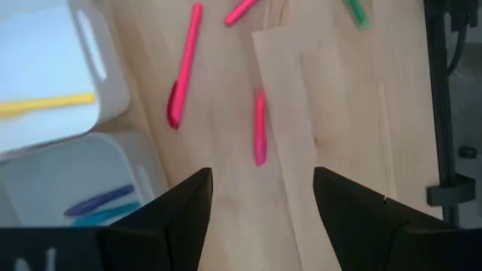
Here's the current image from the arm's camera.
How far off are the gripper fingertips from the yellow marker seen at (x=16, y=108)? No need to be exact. ~0.30 m.
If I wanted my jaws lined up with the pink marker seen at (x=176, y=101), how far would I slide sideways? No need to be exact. Left: 0.08 m.
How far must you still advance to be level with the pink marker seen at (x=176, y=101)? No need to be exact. ~0.17 m.
